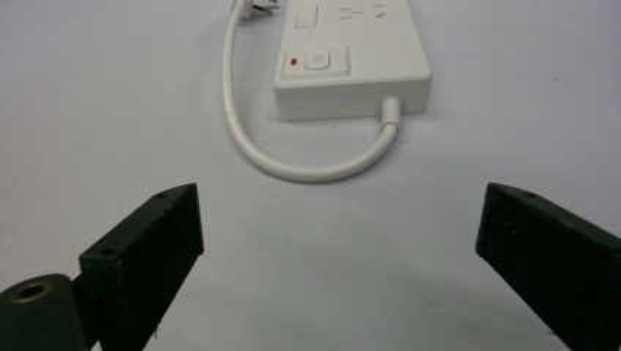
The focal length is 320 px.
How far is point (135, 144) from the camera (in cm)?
19.3
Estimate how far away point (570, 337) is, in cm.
6.8
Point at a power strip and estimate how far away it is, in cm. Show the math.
Pixel: (352, 60)
Edge pixels: (279, 59), (425, 59)
Apparent size = 425 − 279 = 146 px
True size ≈ 8.3 cm
Depth = focal length × true size ÷ apparent size = 320 × 8.3 ÷ 146 = 18.2 cm
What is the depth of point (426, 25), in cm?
24.2
